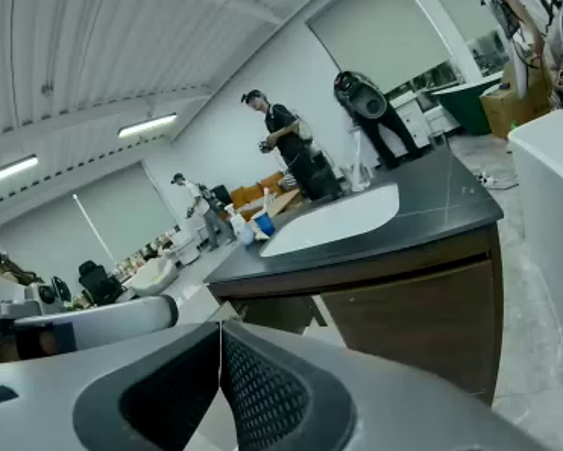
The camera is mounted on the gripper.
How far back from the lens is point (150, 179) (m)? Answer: About 4.580 meters
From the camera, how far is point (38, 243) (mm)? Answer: About 2553 millimeters
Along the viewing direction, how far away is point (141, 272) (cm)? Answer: About 375.1 centimeters
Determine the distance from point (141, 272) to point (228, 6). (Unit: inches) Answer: About 173.3 inches
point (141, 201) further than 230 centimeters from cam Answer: Yes
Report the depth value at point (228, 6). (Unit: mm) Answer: About 1875 millimeters
